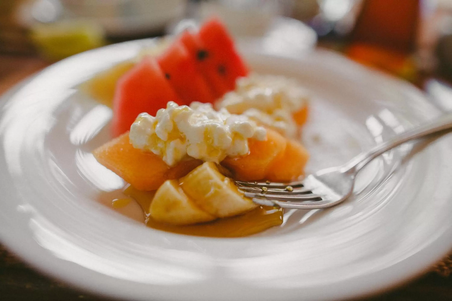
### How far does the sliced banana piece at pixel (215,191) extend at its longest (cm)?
3.6 cm

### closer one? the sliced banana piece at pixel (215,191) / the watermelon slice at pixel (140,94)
the sliced banana piece

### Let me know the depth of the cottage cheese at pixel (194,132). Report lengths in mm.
274 mm

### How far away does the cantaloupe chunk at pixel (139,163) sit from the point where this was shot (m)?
0.280 m

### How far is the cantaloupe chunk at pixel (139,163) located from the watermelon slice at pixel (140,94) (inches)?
2.7 in

